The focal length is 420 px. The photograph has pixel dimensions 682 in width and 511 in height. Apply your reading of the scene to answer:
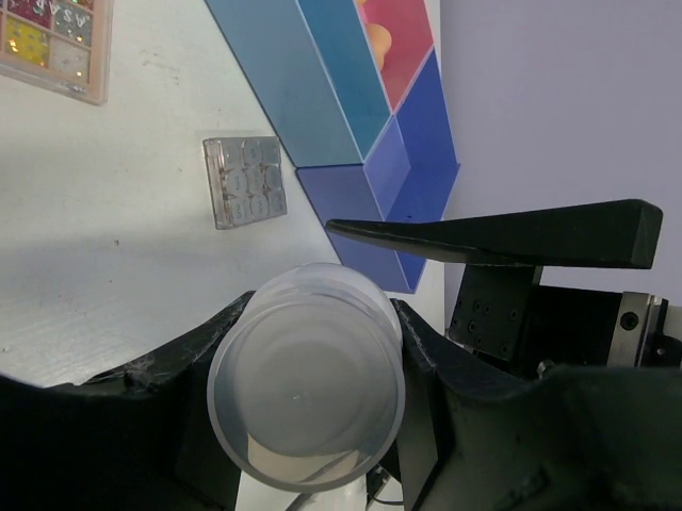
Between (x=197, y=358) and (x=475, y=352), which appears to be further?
(x=475, y=352)

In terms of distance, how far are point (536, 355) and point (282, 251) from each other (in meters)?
0.24

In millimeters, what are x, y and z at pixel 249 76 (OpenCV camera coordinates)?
(-69, -140, 317)

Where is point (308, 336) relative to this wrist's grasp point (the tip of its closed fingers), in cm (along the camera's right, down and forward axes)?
(-0.1, -0.1, -6.4)

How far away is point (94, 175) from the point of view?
0.23m

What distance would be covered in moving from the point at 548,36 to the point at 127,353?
727 millimetres

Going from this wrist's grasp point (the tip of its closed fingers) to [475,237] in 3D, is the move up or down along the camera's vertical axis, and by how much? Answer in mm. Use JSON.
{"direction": "up", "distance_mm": 25}

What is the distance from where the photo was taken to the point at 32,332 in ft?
0.68

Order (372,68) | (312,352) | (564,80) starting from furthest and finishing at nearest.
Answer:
1. (564,80)
2. (372,68)
3. (312,352)

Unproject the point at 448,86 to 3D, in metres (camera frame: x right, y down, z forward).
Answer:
(0.190, -0.307, 0.740)

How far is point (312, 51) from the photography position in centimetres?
28.0

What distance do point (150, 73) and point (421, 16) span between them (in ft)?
1.05

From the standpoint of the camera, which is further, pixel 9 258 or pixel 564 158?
pixel 564 158

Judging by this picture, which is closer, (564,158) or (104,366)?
(104,366)

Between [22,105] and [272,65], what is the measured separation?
0.16 metres

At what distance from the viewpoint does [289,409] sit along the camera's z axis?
8.4cm

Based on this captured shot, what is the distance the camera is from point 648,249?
12.7 centimetres

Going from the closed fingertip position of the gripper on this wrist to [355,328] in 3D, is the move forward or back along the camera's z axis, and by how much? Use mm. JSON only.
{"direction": "back", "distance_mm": 63}

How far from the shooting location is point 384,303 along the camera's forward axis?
0.11 metres

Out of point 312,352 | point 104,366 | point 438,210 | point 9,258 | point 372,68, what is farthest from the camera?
point 438,210

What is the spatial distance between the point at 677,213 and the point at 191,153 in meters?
0.69

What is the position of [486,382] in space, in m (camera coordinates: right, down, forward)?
(0.025, 0.022, 0.073)

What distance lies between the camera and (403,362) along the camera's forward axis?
10.2cm

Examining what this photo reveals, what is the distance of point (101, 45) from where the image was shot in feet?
0.74

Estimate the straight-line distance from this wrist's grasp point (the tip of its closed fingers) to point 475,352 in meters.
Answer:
0.09

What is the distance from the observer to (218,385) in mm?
85

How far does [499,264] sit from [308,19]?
10.57 inches
